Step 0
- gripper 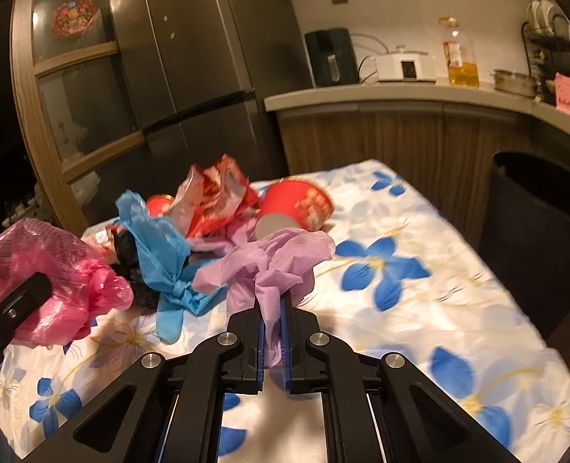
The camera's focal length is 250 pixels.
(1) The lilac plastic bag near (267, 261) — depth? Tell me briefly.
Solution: Somewhere near 0.121 metres.
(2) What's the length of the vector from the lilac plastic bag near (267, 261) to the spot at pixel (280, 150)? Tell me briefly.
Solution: Roughly 0.887 metres in a straight line.
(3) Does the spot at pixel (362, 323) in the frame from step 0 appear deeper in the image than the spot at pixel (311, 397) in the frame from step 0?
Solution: Yes
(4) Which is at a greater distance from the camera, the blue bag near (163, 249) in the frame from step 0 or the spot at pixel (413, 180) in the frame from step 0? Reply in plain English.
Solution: The spot at pixel (413, 180) in the frame from step 0, by depth.
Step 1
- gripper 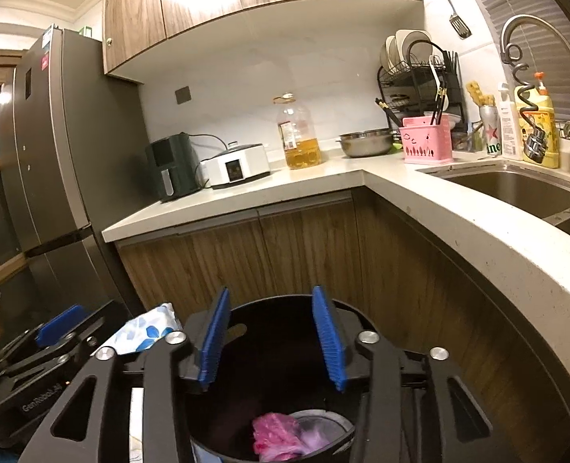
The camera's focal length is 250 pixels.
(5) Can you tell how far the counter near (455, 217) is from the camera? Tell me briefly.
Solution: Roughly 0.232 metres.
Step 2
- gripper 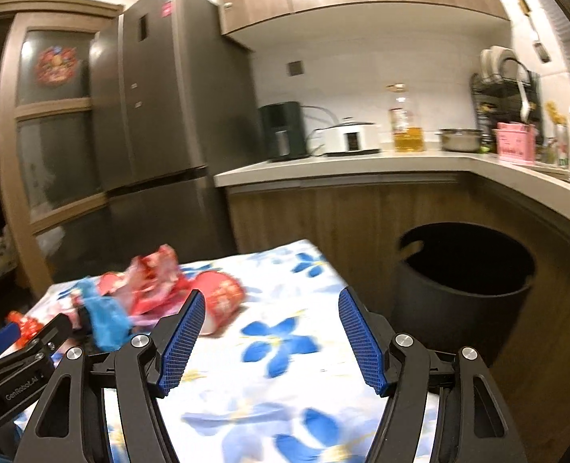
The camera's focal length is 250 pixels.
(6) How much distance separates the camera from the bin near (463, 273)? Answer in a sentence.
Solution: The depth is 0.349 metres.
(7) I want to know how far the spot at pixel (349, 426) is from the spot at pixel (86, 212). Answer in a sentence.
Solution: I'd say 1.451 metres.
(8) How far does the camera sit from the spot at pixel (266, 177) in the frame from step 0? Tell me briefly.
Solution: 0.910 metres, roughly.
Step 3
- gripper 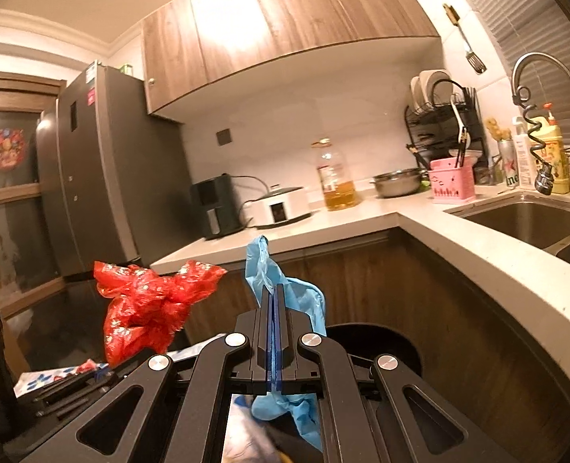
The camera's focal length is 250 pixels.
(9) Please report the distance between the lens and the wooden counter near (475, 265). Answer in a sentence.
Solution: The wooden counter near (475, 265) sits about 0.275 metres away.
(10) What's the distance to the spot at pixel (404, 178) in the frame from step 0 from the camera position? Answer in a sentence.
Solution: It's roughly 0.778 metres from the lens.
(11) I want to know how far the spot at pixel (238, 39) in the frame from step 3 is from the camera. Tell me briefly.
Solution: Around 0.859 metres.
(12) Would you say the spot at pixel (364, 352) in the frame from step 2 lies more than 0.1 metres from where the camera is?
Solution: No
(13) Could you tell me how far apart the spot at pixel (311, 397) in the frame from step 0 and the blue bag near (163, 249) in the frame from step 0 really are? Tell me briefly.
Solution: Around 0.169 metres.
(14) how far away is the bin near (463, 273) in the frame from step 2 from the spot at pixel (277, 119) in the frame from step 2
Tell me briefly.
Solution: Close to 1.047 metres.
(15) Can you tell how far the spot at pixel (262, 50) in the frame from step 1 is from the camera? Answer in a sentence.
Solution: That's 1.015 metres.
